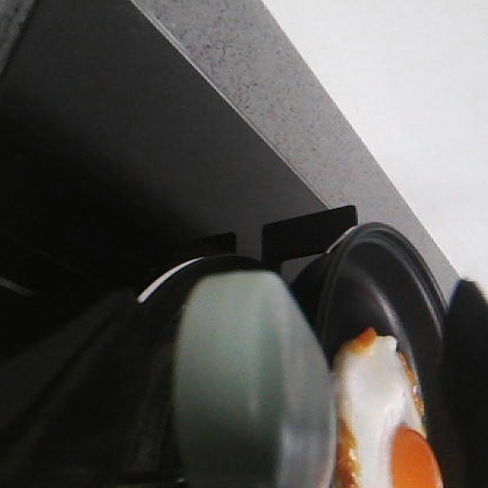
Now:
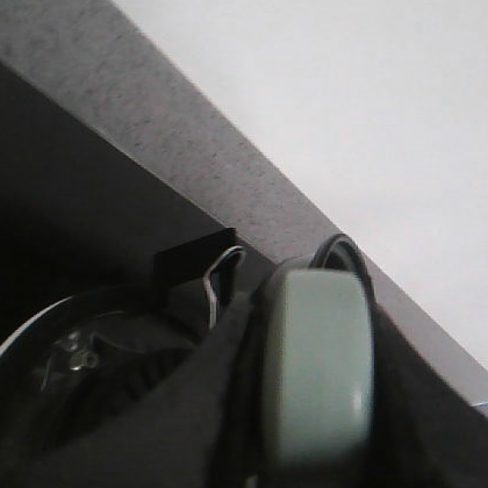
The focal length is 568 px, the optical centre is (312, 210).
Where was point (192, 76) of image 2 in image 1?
[297, 41]
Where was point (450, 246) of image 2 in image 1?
out of view
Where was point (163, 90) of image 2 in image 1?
[270, 52]
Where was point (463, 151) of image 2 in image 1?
out of view
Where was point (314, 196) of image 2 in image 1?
[396, 179]
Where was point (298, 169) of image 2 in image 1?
[386, 148]
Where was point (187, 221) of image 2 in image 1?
[288, 192]
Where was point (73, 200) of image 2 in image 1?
[193, 159]
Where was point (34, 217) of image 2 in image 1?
[159, 173]
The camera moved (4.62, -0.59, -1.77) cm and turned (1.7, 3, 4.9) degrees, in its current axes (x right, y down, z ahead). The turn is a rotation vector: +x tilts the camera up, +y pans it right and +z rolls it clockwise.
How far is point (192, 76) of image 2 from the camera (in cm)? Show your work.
Match in image 1: (297, 41)
Lens distortion: small
Corrected for the turn = (297, 41) rotated by (-1.7, -3, -4.9) degrees = (254, 62)
Disparity in x = 254 - 192 = 62 px
Pixels from centre = 254 - 312 = -58 px
Depth = (focal length * move right - pixels from centre * move ahead) / disparity = (568 * 4.62 - (-58) * (-1.77)) / 62 = (2624.16 - 102.66) / 62 = 2521.5 / 62 = 40.7 cm
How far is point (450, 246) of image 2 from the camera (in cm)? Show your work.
Match in image 1: out of view, so can't triangulate
Depth: about 63.8 cm
